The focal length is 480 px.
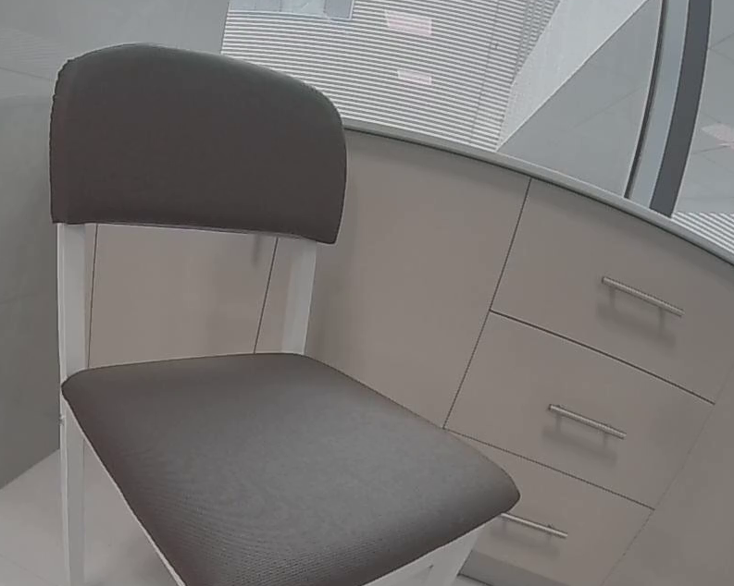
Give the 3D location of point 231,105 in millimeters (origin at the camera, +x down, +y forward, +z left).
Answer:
(-219, 545, 140)

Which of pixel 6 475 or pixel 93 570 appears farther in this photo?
pixel 6 475

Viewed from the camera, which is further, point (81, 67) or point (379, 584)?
point (81, 67)

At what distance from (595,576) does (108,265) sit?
3.901 feet

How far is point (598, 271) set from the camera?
81.2 centimetres

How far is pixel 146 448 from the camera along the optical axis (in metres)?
0.341

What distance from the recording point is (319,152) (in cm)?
65.5

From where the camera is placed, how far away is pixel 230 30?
1407 mm

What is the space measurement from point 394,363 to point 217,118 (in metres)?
0.514

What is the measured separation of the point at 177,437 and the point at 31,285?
24.36 inches

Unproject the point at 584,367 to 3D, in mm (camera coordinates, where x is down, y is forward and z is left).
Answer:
(108, 836, -375)

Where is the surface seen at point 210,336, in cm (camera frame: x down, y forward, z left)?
(7.8, 90.0, 29.6)

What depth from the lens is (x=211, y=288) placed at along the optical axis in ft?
2.907

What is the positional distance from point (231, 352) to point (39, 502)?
50.5 cm

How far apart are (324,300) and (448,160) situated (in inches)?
12.22

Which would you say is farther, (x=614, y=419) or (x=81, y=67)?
(x=614, y=419)

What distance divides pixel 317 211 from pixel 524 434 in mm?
535

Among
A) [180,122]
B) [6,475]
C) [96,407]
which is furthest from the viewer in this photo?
[6,475]

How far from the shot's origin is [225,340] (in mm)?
899

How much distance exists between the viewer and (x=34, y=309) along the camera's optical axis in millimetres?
779

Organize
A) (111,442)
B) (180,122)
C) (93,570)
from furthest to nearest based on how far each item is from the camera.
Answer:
(93,570) → (180,122) → (111,442)

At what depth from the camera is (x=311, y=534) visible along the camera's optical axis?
300 mm

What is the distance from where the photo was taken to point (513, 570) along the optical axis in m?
0.952
